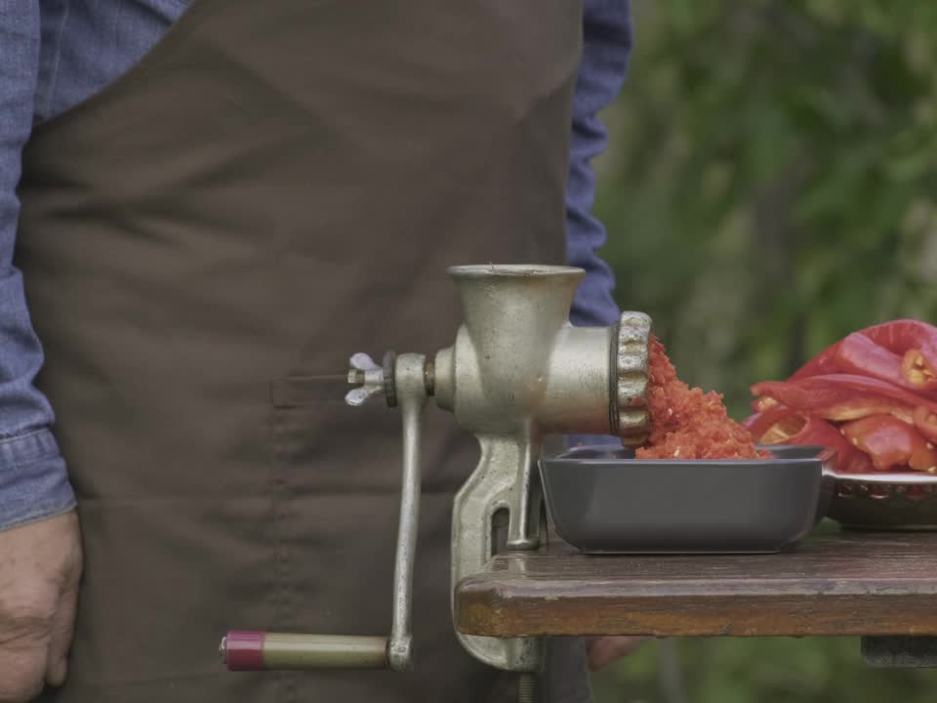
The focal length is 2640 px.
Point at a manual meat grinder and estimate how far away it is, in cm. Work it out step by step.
Location: (509, 427)
Edges: (342, 667), (581, 272)
Size in the image = sqrt((581 - 342)^2 + (667 - 272)^2) = 462 px
Physical size ≈ 27.9 cm
Distance = focal length * physical size / size in the image = 2640 * 27.9 / 462 = 159.4 cm
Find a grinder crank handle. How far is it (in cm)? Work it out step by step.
Location: (351, 646)
Edges: (319, 667), (424, 356)
Size in the image = sqrt((424 - 319)^2 + (667 - 356)^2) = 328 px
Physical size ≈ 19.6 cm
Distance = focal length * physical size / size in the image = 2640 * 19.6 / 328 = 157.8 cm
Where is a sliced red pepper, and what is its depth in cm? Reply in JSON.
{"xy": [848, 396], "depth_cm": 172.9}
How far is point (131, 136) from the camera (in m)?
1.730
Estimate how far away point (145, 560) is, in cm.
173.9
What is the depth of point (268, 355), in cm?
174.5
